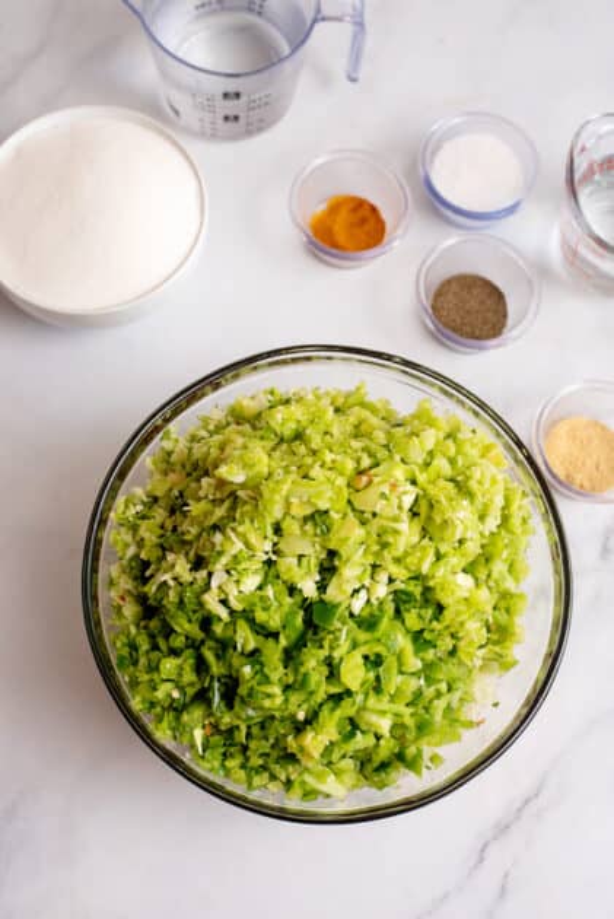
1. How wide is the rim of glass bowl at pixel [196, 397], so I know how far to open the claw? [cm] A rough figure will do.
~25 cm
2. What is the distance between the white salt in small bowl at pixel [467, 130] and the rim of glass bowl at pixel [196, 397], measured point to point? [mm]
~249 mm
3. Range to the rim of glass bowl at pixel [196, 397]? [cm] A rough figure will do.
~76 cm
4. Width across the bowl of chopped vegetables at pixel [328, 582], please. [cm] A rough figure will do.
~23 cm
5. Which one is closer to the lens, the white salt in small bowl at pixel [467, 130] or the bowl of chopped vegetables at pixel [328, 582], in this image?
The bowl of chopped vegetables
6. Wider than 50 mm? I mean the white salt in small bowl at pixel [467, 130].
Yes
